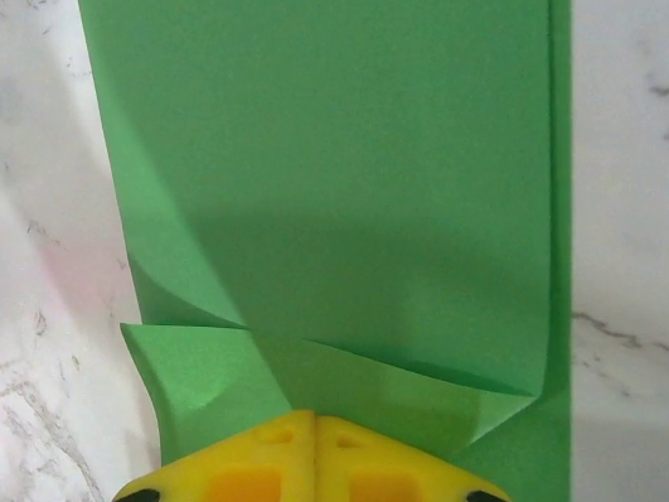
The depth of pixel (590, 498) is 6.5 cm.
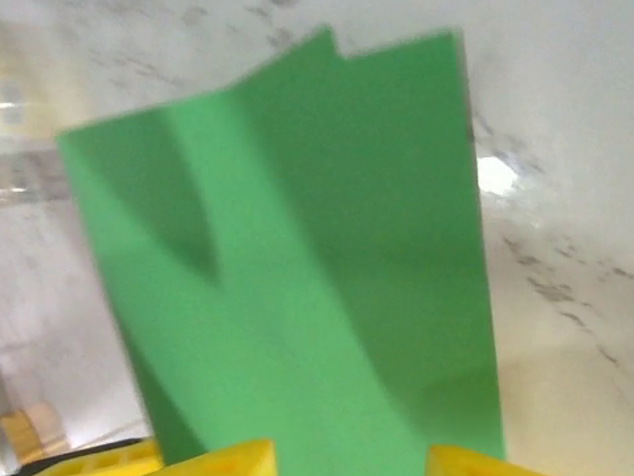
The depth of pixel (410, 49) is 8.5 cm.
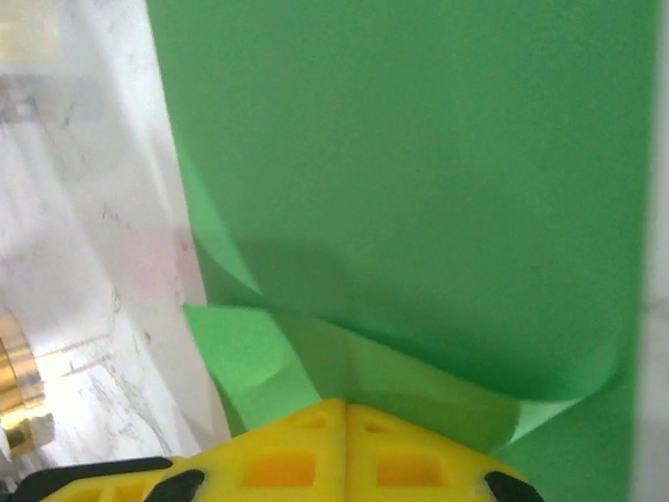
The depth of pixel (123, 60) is 12.7 cm.
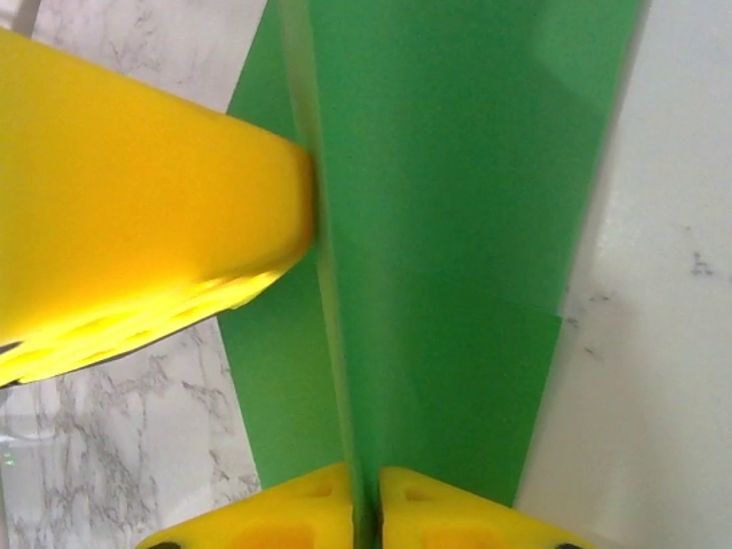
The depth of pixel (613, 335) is 7.7 cm.
